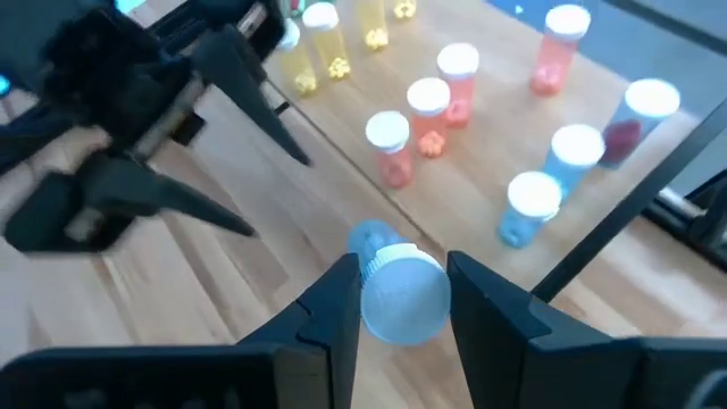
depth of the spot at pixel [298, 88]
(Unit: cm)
32.3 centimetres
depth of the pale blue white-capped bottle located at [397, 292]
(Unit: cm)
9.6 centimetres
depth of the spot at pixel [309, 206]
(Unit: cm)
45.1 centimetres
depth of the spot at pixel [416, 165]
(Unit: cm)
28.2 centimetres
